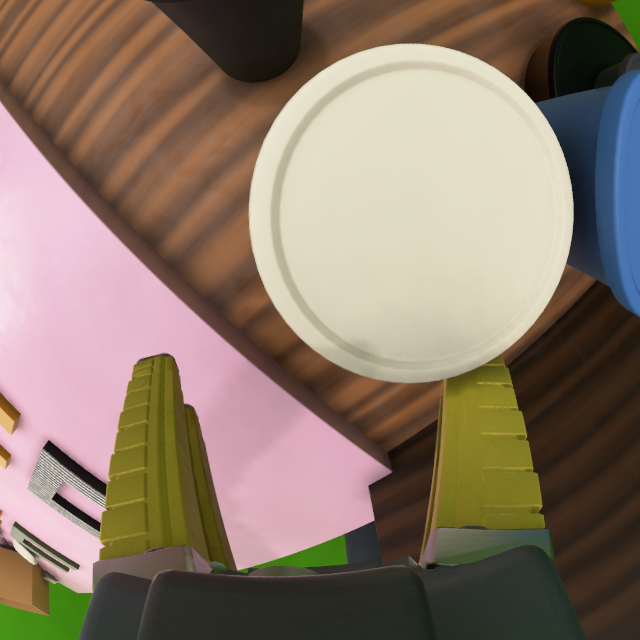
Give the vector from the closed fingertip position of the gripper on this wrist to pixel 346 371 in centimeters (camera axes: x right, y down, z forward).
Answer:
(3.2, 2.9, 19.1)

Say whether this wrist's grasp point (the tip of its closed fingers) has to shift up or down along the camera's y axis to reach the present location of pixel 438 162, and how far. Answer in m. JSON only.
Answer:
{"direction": "up", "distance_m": 0.062}

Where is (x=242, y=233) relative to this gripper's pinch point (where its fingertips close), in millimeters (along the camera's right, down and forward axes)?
(-66, -103, 125)

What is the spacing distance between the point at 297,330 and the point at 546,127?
0.086m

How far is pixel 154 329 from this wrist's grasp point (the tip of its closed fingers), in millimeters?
194

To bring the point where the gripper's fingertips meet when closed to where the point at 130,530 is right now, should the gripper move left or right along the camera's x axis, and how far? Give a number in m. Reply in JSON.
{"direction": "left", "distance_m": 0.040}

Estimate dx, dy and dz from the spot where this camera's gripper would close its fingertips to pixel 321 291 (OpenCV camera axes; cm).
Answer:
(0.4, -3.3, -6.8)

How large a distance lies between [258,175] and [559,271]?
86mm

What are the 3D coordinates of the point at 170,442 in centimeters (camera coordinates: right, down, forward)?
(-4.4, 3.6, 8.2)

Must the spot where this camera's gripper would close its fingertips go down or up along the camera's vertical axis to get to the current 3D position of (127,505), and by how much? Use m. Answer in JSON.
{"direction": "down", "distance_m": 0.020}

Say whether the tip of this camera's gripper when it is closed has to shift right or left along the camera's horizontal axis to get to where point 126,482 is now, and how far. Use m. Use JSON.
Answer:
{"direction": "left", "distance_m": 0.048}

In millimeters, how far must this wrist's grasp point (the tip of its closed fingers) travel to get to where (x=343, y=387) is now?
208

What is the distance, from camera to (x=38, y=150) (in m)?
0.184

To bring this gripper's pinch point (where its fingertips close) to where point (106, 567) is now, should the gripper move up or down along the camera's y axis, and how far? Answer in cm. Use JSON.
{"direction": "down", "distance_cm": 2.6}

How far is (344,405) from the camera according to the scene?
0.355 metres

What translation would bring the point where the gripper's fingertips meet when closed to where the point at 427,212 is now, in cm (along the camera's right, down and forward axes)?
(2.9, -5.1, -7.6)

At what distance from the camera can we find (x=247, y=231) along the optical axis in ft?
0.884

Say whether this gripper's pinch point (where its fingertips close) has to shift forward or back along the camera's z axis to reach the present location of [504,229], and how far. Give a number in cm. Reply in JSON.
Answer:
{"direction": "back", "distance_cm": 7.4}

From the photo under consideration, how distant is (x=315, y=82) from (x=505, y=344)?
8.6cm

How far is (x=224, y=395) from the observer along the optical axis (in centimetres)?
30.0
